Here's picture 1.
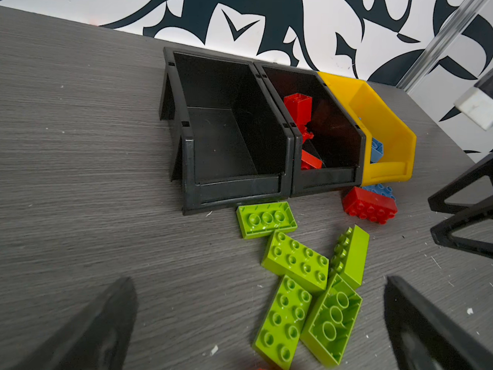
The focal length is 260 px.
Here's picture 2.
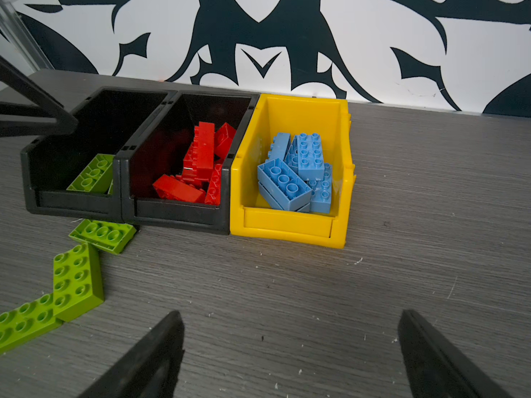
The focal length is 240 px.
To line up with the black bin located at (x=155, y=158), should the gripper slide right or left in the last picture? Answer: left
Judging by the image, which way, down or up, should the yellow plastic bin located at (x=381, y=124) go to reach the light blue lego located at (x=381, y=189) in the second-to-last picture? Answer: down
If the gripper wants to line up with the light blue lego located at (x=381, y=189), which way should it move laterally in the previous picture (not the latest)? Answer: right
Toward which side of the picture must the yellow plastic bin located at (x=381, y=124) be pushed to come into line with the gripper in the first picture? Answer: left
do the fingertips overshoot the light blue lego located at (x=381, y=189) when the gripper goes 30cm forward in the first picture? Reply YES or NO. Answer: YES
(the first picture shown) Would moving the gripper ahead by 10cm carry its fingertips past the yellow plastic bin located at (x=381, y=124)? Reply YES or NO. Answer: NO
